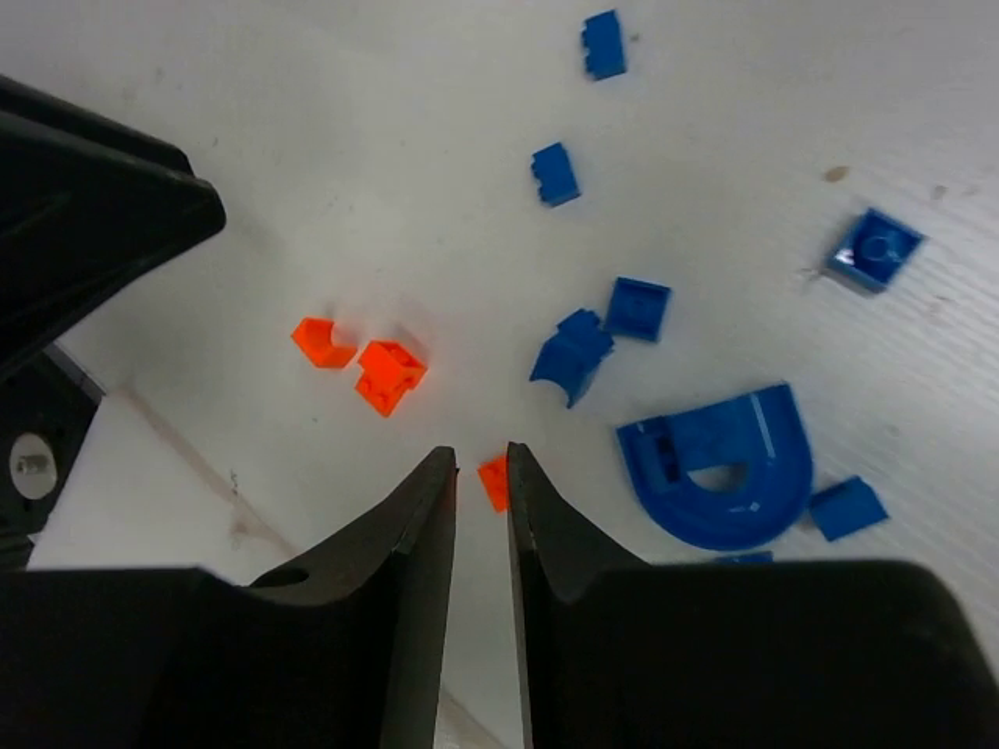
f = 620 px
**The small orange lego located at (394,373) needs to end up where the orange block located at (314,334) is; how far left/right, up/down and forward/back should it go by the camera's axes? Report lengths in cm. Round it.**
3 cm left, 1 cm up, 1 cm forward.

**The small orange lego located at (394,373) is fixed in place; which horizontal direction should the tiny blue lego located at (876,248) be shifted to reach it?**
Left.

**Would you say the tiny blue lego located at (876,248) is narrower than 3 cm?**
Yes.

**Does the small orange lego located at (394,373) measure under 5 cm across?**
Yes.

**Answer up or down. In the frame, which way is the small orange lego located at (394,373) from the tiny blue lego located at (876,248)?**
Down.

